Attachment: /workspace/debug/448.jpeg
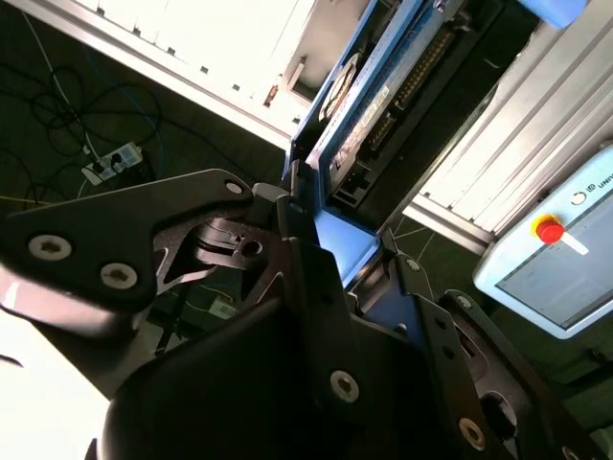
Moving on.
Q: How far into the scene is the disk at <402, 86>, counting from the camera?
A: 11.7cm
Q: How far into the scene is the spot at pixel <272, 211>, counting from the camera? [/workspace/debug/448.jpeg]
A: 11.8cm
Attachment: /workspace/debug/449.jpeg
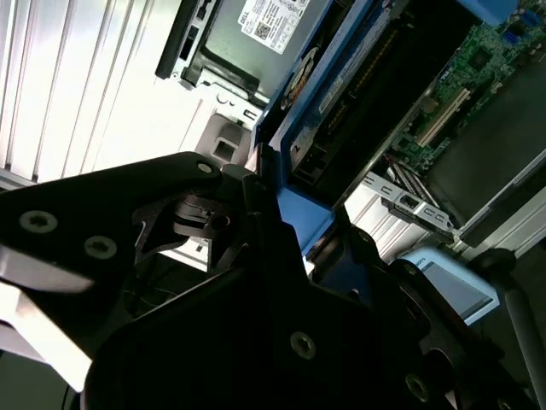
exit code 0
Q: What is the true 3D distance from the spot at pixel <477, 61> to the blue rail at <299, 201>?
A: 40.3cm
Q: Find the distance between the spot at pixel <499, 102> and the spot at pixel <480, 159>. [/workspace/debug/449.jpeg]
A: 8.4cm
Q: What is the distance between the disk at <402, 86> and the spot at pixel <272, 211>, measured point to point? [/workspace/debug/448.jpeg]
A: 5.6cm
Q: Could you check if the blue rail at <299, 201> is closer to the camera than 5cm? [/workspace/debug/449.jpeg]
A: No
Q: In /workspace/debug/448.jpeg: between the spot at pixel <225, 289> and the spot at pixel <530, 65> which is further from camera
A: The spot at pixel <225, 289>
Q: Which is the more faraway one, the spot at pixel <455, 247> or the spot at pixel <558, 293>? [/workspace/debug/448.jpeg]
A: The spot at pixel <455, 247>
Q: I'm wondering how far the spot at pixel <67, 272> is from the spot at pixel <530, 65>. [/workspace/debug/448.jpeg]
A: 50.2cm
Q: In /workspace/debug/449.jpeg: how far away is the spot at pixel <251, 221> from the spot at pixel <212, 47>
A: 22.4cm
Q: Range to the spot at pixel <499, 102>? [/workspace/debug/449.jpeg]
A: 41.1cm
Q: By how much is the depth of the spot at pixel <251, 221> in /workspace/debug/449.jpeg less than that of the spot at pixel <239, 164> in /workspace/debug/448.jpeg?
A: 130.0cm
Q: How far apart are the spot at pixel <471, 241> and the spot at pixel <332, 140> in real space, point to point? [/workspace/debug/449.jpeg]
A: 30.2cm
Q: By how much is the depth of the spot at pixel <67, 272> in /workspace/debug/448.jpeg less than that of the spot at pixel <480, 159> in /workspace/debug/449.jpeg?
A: 32.8cm
